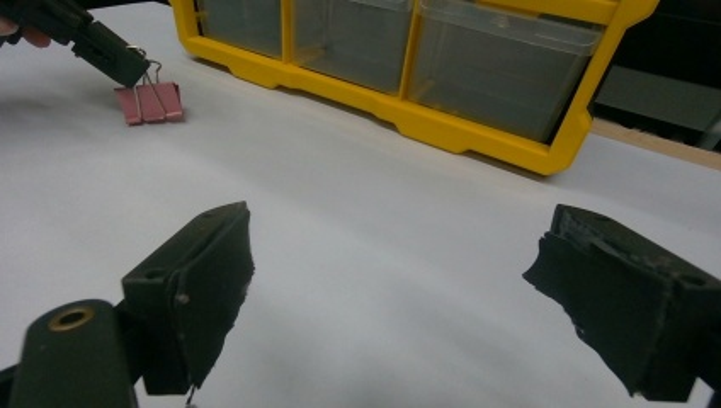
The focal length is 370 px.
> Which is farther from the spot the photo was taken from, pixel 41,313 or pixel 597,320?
pixel 41,313
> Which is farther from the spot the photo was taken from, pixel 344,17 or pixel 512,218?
pixel 344,17
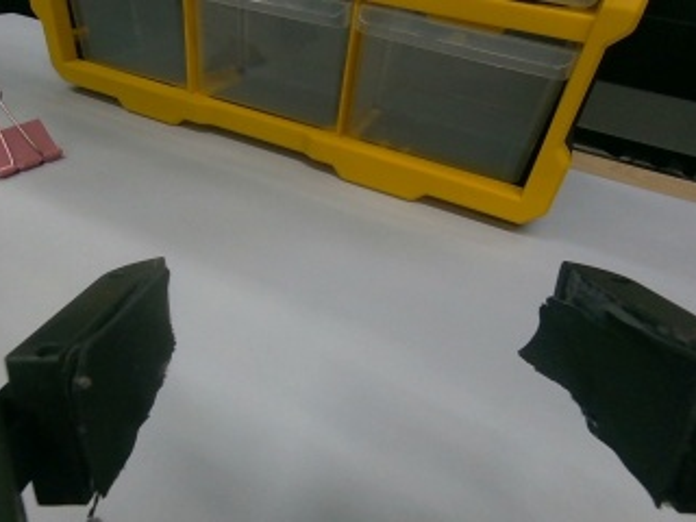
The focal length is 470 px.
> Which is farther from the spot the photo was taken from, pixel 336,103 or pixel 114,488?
pixel 336,103
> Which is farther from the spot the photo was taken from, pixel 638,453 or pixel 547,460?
pixel 547,460
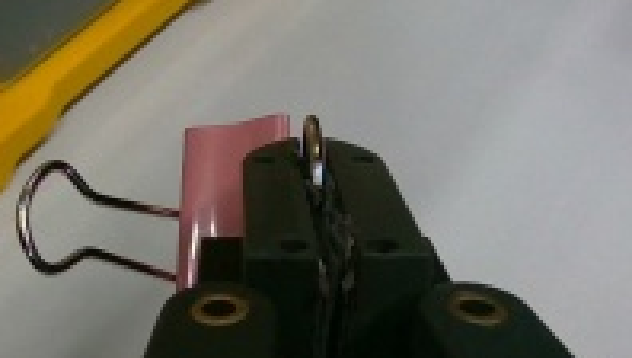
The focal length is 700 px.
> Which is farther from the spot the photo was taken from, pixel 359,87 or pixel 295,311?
pixel 359,87
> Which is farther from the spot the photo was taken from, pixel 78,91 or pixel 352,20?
pixel 352,20
